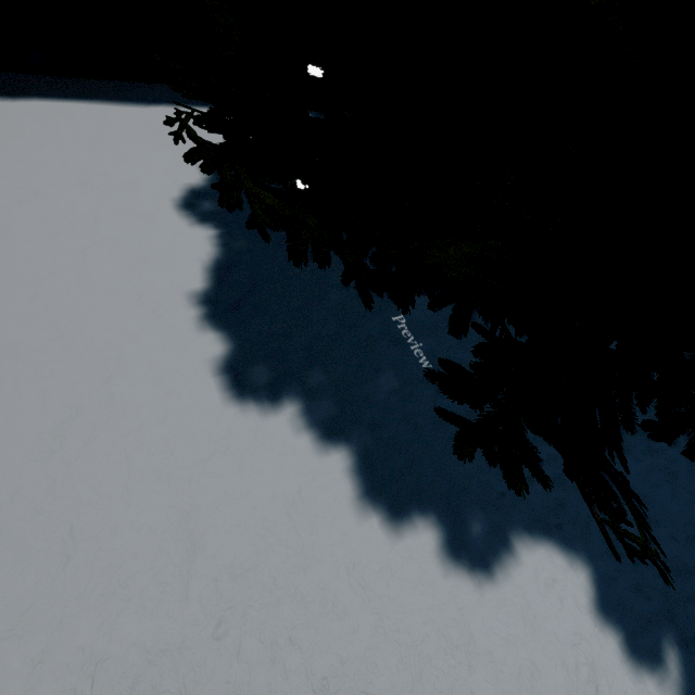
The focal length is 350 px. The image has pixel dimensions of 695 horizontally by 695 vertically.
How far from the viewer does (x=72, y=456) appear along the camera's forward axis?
7.11 feet

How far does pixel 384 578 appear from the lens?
227cm

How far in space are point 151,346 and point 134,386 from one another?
1.11 ft

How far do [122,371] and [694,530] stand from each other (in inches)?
197

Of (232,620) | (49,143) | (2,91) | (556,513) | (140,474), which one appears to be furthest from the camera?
(2,91)

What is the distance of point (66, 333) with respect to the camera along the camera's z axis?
2.55m

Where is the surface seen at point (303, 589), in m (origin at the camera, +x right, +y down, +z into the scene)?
(-0.27, 1.47, 2.12)

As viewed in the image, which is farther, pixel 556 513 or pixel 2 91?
pixel 2 91

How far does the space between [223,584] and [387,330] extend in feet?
7.70

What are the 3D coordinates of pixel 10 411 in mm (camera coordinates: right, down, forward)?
(-2147, 405, 2213)

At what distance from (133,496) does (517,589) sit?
2661 mm

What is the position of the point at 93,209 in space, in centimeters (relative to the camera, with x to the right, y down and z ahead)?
(-236, -129, 323)

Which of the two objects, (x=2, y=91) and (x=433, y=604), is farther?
(x=2, y=91)

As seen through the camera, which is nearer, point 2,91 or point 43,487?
point 43,487

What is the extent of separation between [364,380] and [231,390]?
1.09m

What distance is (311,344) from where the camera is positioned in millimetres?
3072

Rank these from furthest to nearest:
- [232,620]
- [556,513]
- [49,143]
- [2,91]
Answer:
1. [2,91]
2. [49,143]
3. [556,513]
4. [232,620]

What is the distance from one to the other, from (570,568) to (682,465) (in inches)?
76.3

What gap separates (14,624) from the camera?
5.71ft

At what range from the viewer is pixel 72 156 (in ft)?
11.5

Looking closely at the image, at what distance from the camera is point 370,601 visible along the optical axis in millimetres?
2191

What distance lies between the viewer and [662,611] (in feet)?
8.68

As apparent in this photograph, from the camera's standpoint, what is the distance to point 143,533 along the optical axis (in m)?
2.07
